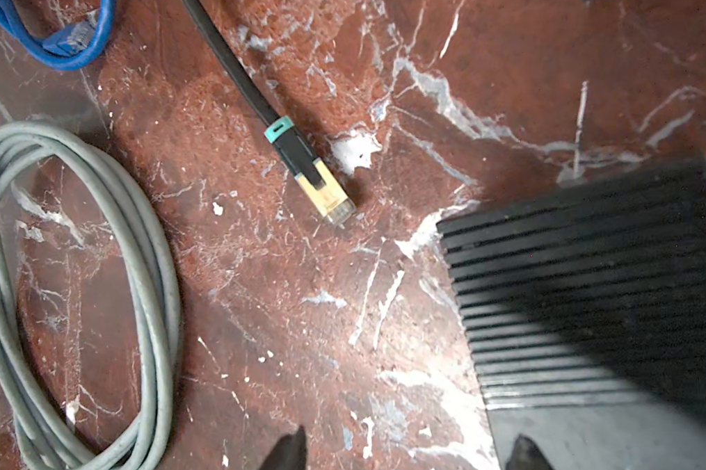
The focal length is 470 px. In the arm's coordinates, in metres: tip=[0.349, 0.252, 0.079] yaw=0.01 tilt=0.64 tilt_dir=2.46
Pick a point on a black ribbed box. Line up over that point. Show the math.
Black ribbed box: at (600, 288)
Going straight down, the gripper lands at: (470, 371)
Gap right in the picture ≈ 0.033 m
Gap up in the picture ≈ 0.027 m
Picture right, in the arm's axes = (cos(yaw), sin(yaw)) = (cos(0.01), sin(0.01)) = (1.000, 0.010)
Picture up, in the arm's axes = (-sin(yaw), cos(yaw)) = (-0.010, 1.000)
Move = gap right · picture right + gap up · picture up = 0.033 · (1.000, 0.010) + 0.027 · (-0.010, 1.000) = (0.033, 0.027) m
Target = tip + move = (0.349, 0.252) + (0.033, 0.027) = (0.382, 0.279) m
Distance to move = √(0.033² + 0.027²) = 0.043 m
Lined up already (within 0.02 m)? 0.043 ≥ 0.02, so no
